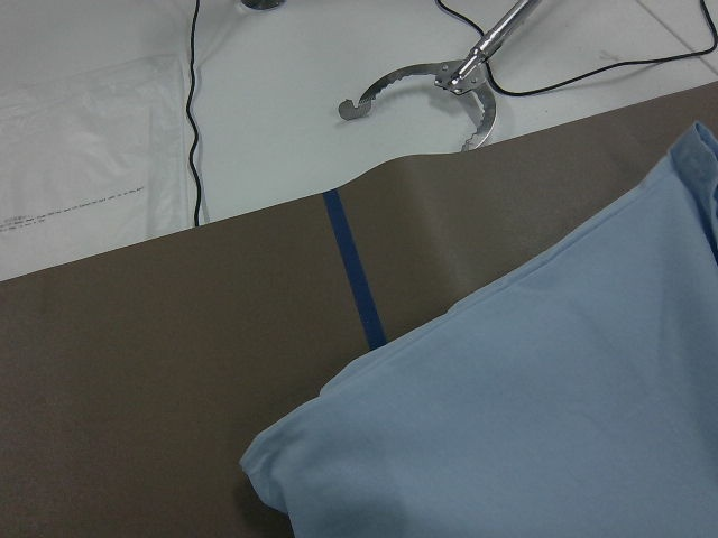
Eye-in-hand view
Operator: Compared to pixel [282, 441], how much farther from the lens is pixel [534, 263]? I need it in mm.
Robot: Roughly 45 millimetres farther from the camera.
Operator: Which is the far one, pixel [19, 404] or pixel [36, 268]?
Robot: Pixel [36, 268] is more distant.
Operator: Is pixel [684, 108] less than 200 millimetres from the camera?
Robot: No.
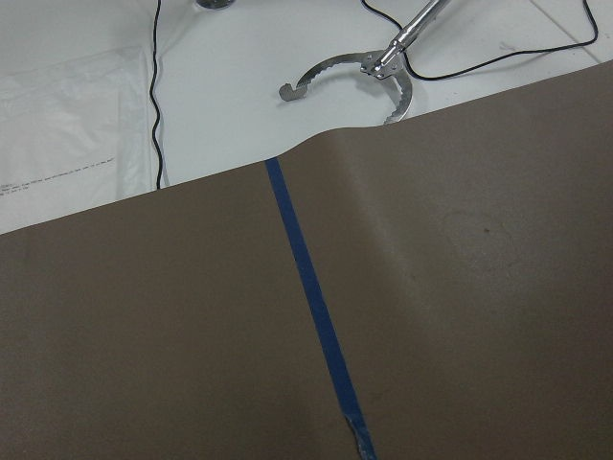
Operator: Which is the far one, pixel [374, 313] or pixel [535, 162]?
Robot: Pixel [535, 162] is more distant.
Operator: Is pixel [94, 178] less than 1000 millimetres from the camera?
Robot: Yes.
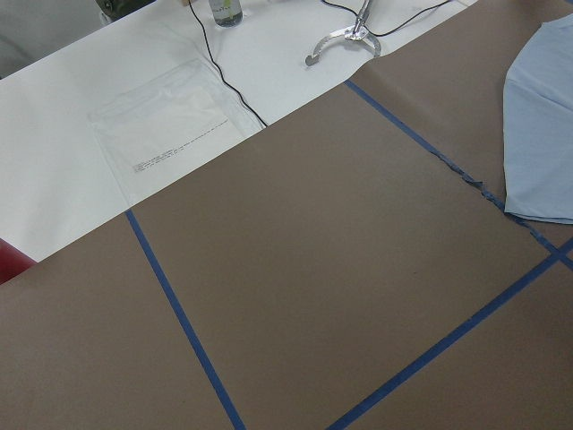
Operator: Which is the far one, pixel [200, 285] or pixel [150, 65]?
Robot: Pixel [150, 65] is more distant.
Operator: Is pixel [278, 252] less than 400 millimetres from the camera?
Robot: No.
